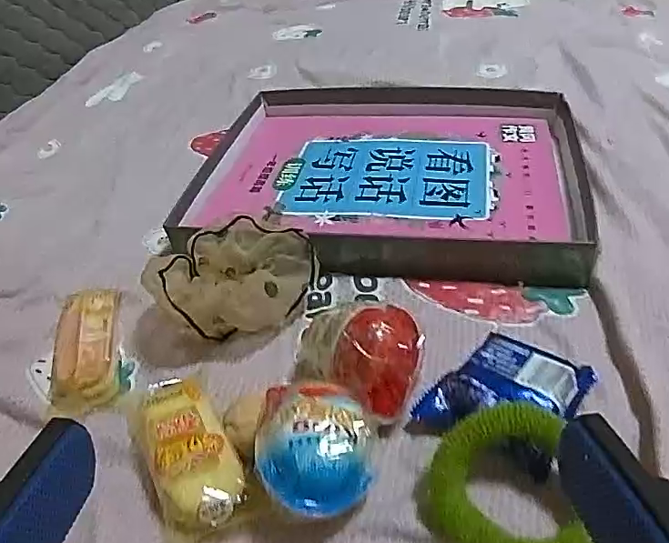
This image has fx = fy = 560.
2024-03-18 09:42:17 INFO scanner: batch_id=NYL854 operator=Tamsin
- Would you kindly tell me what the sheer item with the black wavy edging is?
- It looks like a fabric hair scrunchie.
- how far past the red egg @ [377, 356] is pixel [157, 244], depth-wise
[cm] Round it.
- approx. 17 cm
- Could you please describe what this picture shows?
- Several wrapped snacks, two egg-shaped packages, a scrunchie, a fuzzy green ring and an open shallow box with a pink Chinese-language book or cover inside lie on a pink printed cloth, with two dark gripper tips at the lower edges.
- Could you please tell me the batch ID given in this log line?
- The batch ID is NYL854.
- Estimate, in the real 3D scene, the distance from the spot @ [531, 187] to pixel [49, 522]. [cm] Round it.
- approx. 41 cm
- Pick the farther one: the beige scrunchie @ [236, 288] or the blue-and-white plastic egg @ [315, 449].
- the beige scrunchie
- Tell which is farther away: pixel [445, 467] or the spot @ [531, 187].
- the spot @ [531, 187]
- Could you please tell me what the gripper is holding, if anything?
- Nothing; it appears empty.
